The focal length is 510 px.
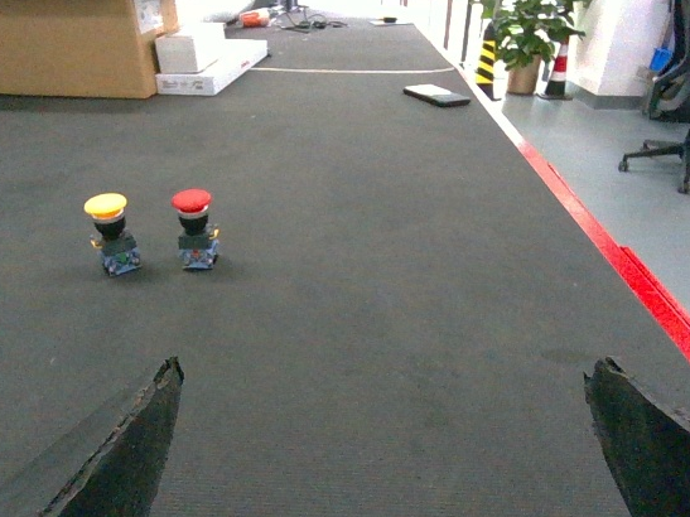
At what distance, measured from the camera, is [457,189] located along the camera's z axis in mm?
741

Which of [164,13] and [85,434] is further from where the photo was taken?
[164,13]

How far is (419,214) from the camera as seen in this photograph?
666mm

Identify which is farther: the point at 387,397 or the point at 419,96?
the point at 419,96

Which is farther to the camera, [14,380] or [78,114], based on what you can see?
[78,114]

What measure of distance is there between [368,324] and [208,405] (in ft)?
0.521

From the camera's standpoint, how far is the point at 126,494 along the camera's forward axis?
7.8cm

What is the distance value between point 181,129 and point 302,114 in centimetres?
25.0

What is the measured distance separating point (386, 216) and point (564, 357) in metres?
0.300

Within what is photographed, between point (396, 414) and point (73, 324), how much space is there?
11.79 inches

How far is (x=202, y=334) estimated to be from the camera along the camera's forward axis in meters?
0.445

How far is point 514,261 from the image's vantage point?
569mm

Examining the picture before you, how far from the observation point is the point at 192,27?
52.07 inches

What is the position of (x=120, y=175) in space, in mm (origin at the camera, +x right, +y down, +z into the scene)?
(-341, -126, 763)

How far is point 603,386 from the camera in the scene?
0.324 feet

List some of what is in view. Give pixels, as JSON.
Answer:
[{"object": "potted plant", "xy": [535, 9]}]

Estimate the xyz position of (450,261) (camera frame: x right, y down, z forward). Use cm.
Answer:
(11.7, 0.4, 56.5)

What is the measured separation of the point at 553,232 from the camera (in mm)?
634
